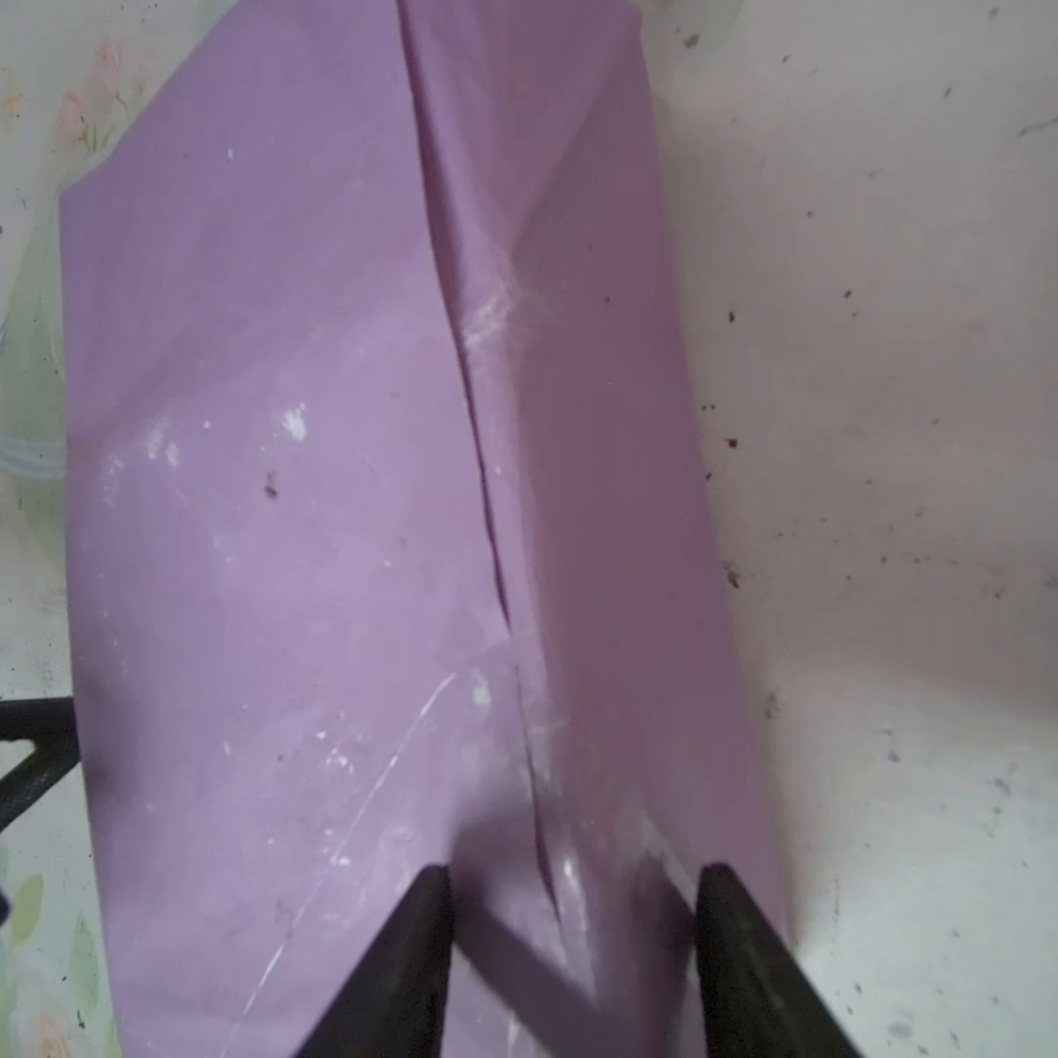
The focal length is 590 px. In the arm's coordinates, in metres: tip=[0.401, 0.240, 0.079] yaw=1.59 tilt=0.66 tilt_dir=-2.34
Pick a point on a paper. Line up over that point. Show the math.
Paper: at (400, 629)
Going straight down, the gripper lands at: (569, 900)
Gap right in the image ~ -0.025 m
Gap up in the image ~ 0.040 m
Image right, in the arm's axes = (cos(yaw), sin(yaw)) = (cos(1.59), sin(1.59)) = (-0.019, 1.000)
Image up, in the arm's axes = (-sin(yaw), cos(yaw)) = (-1.000, -0.019)
Move = gap right * image right + gap up * image up = -0.025 * (-0.019, 1.000) + 0.040 * (-1.000, -0.019) = (-0.040, -0.026) m
Target = tip + move = (0.401, 0.240) + (-0.040, -0.026) = (0.361, 0.214) m
Distance to move = sqrt((-0.040)**2 + (-0.026)**2) = 0.048 m
Lined up before moving (within 0.02 m)? 0.048 >= 0.02, so no
